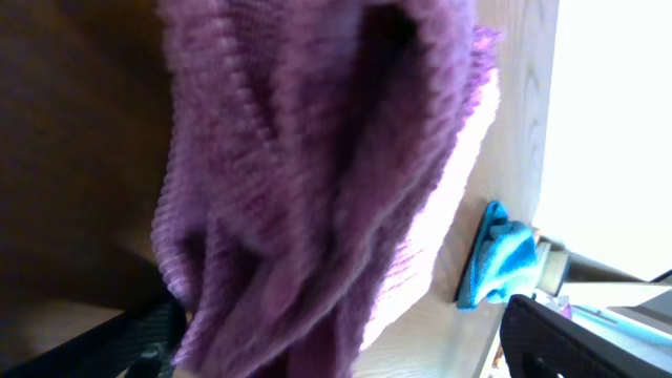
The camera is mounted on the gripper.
How far off is the spot at pixel column 354, row 294 from whoever took this picture?
8.0 centimeters
In this picture, how far from the camera is the spot at pixel column 290, row 357?
8.3 centimeters
Measure the straight-line distance from the spot at pixel column 303, row 176 to the spot at pixel column 275, row 250.
1.8 centimeters
